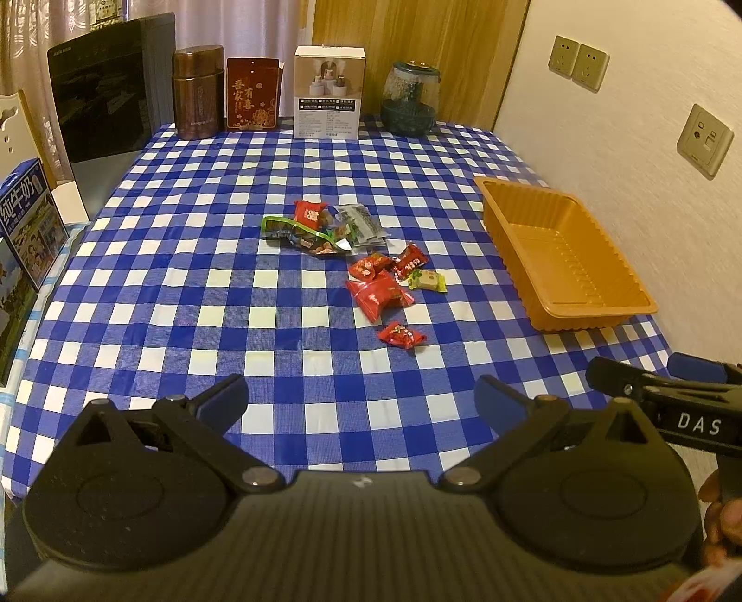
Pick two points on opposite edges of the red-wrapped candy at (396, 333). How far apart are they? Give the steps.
Actual size ~ 3.8 cm
Edges: (384, 328), (417, 344)
Size in the image = sqrt((417 - 384)**2 + (344 - 328)**2) = 37 px
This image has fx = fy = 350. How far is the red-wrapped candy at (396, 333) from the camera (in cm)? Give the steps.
Distance = focal length * actual size / size in the image = 350 * 3.8 / 37 = 35.9 cm
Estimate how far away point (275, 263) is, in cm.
41.1
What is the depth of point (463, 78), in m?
0.73
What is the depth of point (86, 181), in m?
0.78
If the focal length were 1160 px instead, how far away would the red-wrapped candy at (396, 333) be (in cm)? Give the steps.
Distance = focal length * actual size / size in the image = 1160 * 3.8 / 37 = 119.1 cm
